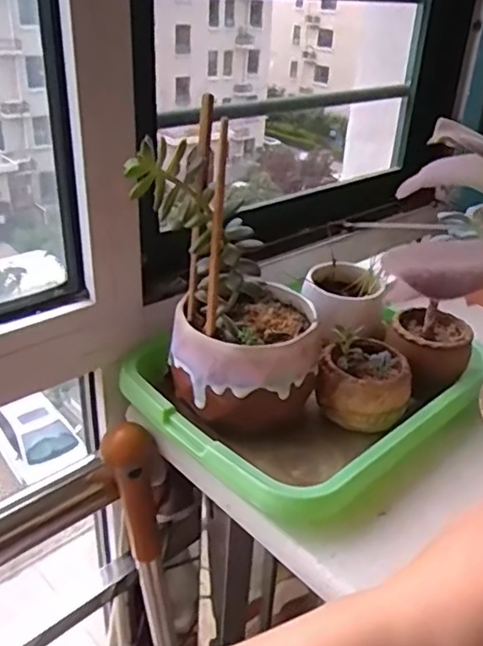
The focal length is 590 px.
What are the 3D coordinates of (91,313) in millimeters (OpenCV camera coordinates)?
(-135, -9, 532)

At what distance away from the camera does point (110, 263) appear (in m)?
0.521

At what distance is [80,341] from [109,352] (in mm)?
35

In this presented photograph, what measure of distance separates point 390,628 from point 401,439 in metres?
0.202

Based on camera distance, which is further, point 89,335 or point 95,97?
point 89,335

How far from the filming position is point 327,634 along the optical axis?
0.301 meters

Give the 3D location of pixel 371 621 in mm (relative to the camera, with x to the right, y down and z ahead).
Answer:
(66, 151, 298)

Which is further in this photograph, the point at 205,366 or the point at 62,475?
the point at 62,475

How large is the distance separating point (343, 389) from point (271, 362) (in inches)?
3.28

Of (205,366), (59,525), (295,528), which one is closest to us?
(295,528)

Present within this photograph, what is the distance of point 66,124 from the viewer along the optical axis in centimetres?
45.7

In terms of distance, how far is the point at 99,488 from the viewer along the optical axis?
1.815ft

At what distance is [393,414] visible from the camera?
52.0cm

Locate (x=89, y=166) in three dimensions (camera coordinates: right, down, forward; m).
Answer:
(-0.121, -0.125, 0.472)

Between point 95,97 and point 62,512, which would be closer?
point 95,97

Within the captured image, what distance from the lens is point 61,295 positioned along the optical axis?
1.718 feet

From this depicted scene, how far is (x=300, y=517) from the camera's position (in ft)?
1.415

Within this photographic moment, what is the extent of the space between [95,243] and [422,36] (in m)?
0.584

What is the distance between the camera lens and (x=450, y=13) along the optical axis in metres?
0.789

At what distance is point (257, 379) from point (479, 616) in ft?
0.755

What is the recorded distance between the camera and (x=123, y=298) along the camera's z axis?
548mm

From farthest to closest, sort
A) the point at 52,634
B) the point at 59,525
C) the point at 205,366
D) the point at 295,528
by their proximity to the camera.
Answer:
the point at 52,634, the point at 59,525, the point at 205,366, the point at 295,528

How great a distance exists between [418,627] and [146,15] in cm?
47.7
